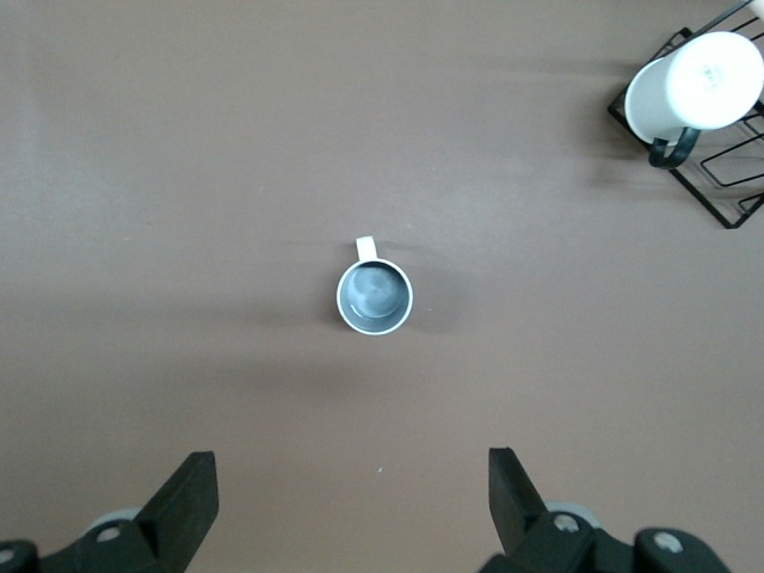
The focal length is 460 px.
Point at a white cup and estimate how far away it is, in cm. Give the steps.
Pixel: (697, 81)
Edge pixels: (675, 50), (714, 129)
Apparent size = √((714 − 675)² + (129 − 50)²) = 88 px
True size ≈ 8.3 cm
Distance from the camera = focal length × true size ÷ apparent size = 460 × 8.3 ÷ 88 = 43.4 cm
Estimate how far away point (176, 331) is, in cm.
59.5
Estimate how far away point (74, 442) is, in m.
0.608
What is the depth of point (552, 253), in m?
0.586
